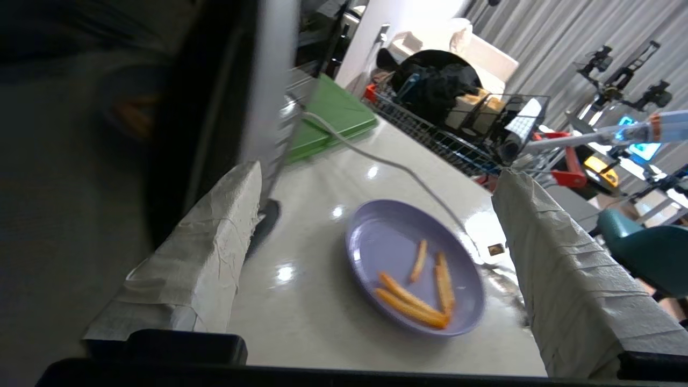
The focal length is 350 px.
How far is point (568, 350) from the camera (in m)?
0.083
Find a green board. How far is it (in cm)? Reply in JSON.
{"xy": [335, 105], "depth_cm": 62.1}
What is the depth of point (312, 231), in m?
0.438
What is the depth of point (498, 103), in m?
1.073
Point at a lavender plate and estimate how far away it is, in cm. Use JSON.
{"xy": [390, 224], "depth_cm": 49.5}
